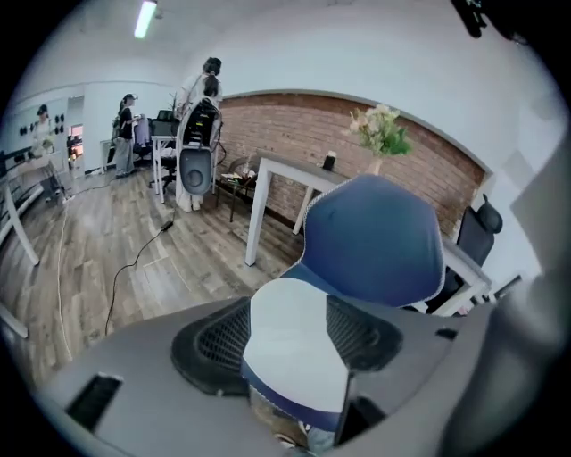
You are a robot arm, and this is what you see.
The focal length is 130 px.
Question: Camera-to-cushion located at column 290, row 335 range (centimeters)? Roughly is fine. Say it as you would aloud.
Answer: thirty centimetres

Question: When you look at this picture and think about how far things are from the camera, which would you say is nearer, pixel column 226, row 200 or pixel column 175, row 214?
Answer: pixel column 175, row 214

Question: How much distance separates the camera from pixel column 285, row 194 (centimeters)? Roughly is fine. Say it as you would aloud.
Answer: one hundred forty-nine centimetres

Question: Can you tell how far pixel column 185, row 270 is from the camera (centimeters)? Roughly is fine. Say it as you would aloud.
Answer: seventy-five centimetres

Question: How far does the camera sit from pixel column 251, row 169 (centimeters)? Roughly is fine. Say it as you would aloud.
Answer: one hundred forty-four centimetres

